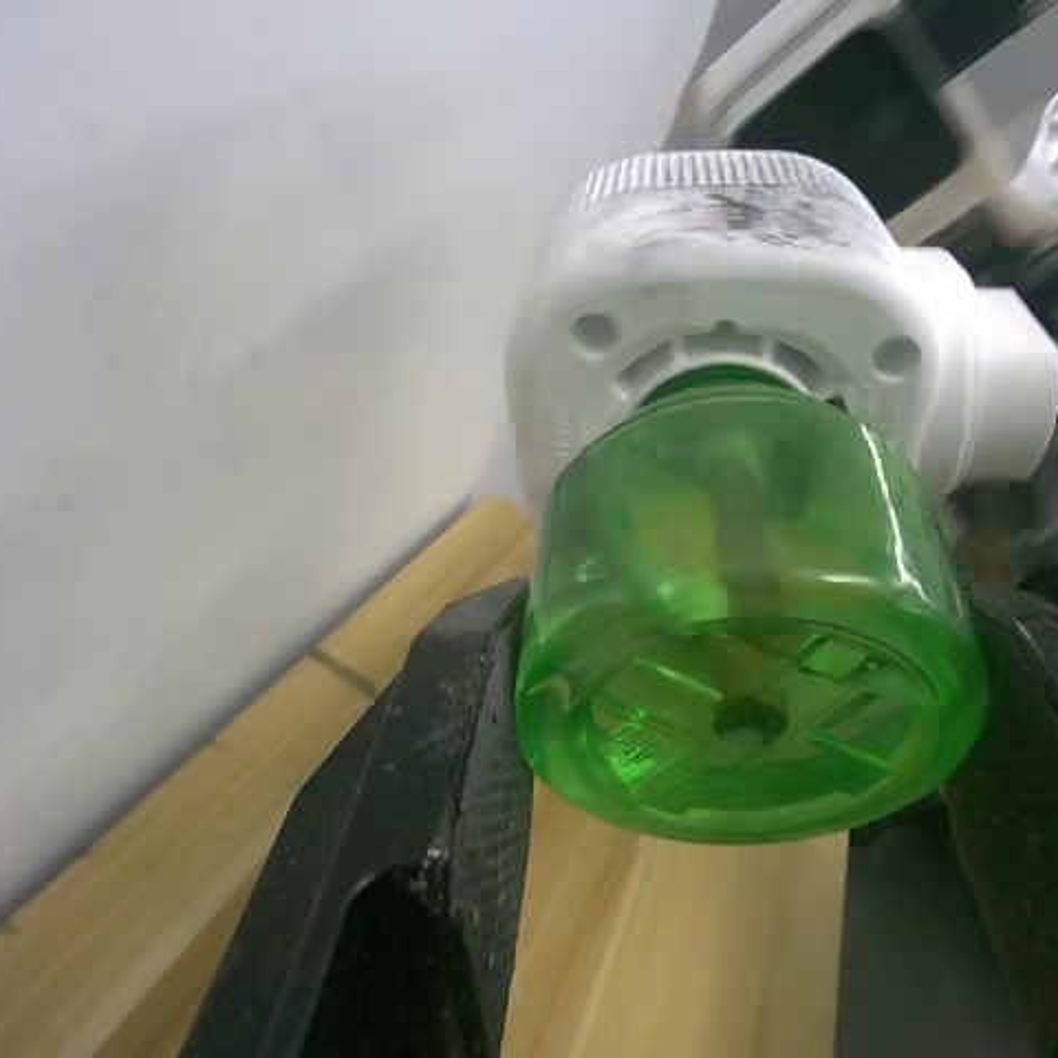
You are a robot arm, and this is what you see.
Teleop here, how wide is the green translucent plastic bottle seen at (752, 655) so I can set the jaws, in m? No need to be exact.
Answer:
0.04
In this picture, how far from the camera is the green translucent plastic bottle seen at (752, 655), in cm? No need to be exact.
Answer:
7
